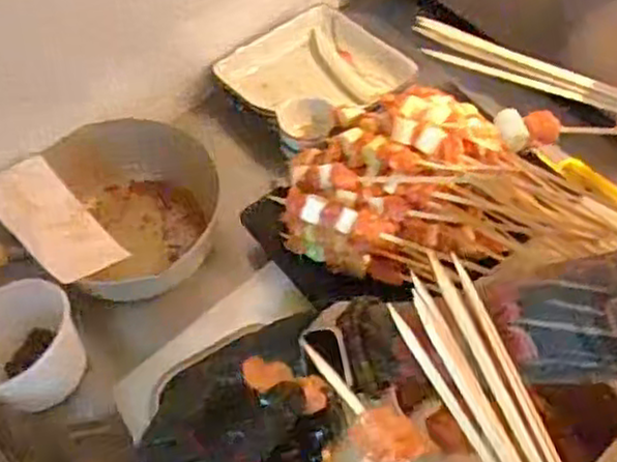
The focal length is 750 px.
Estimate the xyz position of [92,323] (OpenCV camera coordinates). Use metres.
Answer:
(-0.207, 0.089, 0.715)

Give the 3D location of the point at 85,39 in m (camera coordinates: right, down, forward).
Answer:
(-0.233, -0.200, 0.783)

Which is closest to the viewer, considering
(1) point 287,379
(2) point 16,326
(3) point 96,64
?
(1) point 287,379

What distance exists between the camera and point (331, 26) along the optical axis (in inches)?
36.20

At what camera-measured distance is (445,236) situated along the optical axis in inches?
28.07

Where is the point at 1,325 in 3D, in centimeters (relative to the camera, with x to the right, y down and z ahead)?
(-28.3, 8.7, 68.6)

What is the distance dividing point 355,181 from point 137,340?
0.264 meters

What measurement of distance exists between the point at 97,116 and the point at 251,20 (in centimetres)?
21.3

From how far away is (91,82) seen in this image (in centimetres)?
79.7

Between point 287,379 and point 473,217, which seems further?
point 473,217

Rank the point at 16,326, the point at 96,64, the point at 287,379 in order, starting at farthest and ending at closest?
the point at 96,64
the point at 16,326
the point at 287,379

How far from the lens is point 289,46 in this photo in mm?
902

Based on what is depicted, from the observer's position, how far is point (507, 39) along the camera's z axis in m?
0.904

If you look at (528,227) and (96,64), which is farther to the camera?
(96,64)

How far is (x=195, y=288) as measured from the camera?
773 millimetres

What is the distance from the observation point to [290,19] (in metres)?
0.912

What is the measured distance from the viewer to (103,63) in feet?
2.624

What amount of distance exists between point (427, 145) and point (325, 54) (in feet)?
0.863

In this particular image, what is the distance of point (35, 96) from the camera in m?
0.761

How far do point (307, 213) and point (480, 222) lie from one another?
16.4 centimetres

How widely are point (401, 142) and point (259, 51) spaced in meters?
0.267

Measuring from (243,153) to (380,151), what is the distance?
0.214m

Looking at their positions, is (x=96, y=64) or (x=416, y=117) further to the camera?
(x=96, y=64)
